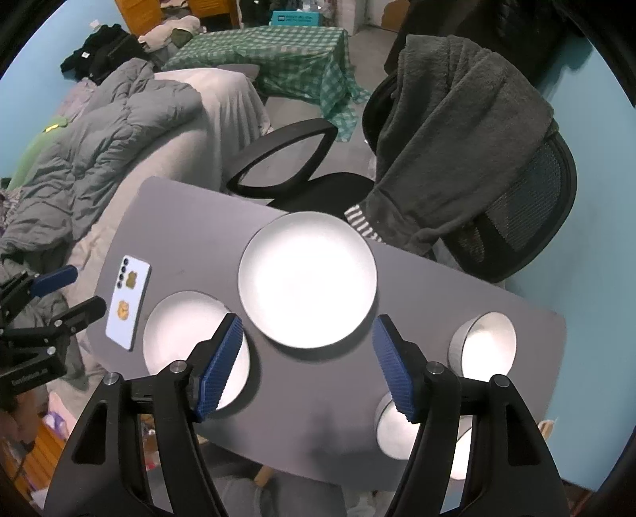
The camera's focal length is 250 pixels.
**Question:** Camera distance of pixel 200,413, in cm? A rough figure will do.
**Answer:** Approximately 6 centimeters.

**Question:** Estimate the distance from the camera to pixel 495,161. Use cm. A rough figure will do.
**Answer:** Approximately 29 centimeters.

**Question:** I'd like the distance from the camera to pixel 421,100. Use cm. A rough figure will do.
**Answer:** Approximately 33 centimeters.

**Question:** Give me the depth of pixel 237,442. Use cm. A rough figure will do.
**Answer:** Approximately 27 centimeters.

**Question:** Which object lies further away from the lens, pixel 422,82 or pixel 284,86?
**Answer:** Pixel 284,86.

**Question:** So how far away from us is pixel 499,256 in this picture, in cm? A rough figure will do.
**Answer:** Approximately 34 centimeters.

